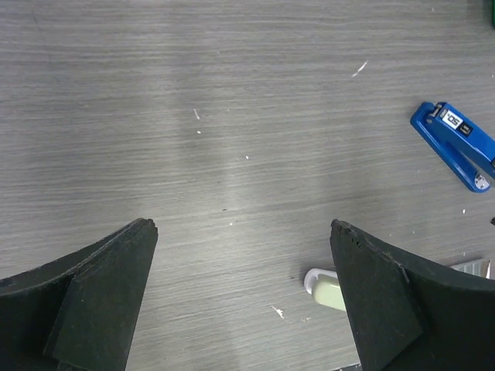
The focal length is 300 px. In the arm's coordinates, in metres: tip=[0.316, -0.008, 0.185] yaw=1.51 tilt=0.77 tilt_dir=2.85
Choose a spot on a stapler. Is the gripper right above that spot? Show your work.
Stapler: pixel (456, 138)
Spot straight below the gripper: (206, 184)
Offset right in the image ≈ 0.272 m
Offset up in the image ≈ 0.048 m
Image right, in the arm's axes = (cos(yaw), sin(yaw)) = (cos(1.51), sin(1.51)) = (0.061, 0.998)
Image up, in the arm's axes = (-sin(yaw), cos(yaw)) = (-0.998, 0.061)
Move = offset right × image right + offset up × image up = 0.272 × (0.061, 0.998) + 0.048 × (-0.998, 0.061) = (-0.031, 0.274) m
Goal = tip + move = (0.316, -0.008) + (-0.031, 0.274) = (0.285, 0.266) m
Length of the move = √((-0.031)² + 0.274²) = 0.276 m
Lined up (within 0.02 m)? 0.276 ≥ 0.02, so no
